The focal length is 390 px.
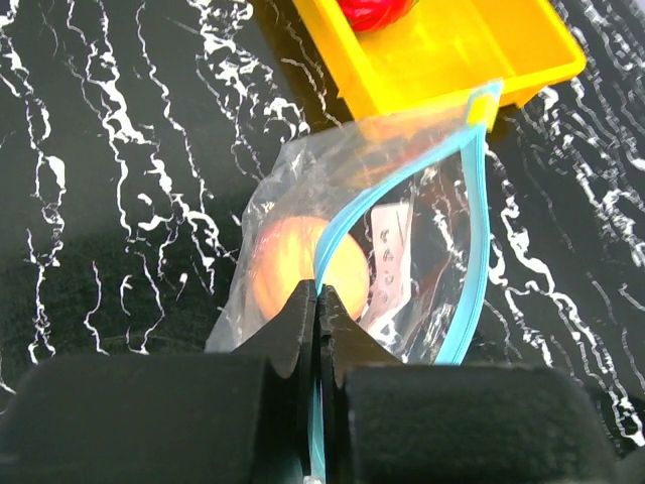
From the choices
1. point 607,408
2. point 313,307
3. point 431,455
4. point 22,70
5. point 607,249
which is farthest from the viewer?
point 607,249

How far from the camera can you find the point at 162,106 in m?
0.321

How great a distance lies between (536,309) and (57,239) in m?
0.390

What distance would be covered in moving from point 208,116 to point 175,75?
4.8cm

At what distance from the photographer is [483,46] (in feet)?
1.445

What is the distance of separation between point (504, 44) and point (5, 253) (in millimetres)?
511

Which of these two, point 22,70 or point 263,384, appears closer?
point 263,384

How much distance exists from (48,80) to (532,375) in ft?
1.258

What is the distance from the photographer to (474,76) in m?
0.422

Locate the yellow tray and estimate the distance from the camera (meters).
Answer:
[454, 50], 0.426 meters

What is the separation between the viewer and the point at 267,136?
0.337 meters

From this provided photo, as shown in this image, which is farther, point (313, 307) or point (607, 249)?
point (607, 249)

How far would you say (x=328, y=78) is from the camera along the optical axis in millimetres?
374

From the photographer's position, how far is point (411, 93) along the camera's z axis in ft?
1.280

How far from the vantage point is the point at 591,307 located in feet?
1.206

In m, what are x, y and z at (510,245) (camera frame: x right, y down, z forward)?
(0.175, 0.000, 0.366)

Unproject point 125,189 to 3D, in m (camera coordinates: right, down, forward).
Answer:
(-0.149, -0.042, 0.292)

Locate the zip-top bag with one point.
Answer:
[423, 232]

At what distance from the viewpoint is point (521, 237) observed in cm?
37.2
